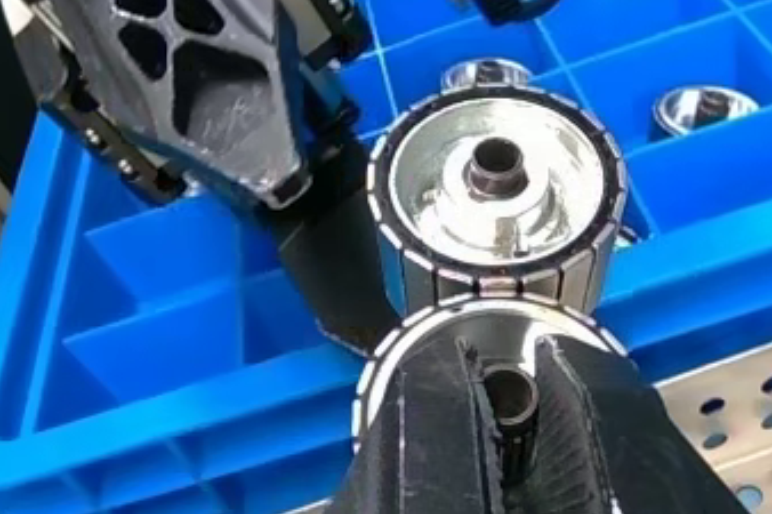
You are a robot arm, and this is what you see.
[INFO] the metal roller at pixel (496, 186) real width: 3.0 cm
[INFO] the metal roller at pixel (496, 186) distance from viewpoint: 10.4 cm
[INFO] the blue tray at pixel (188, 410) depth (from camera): 19.9 cm
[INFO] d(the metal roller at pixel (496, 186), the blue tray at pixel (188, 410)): 11.8 cm
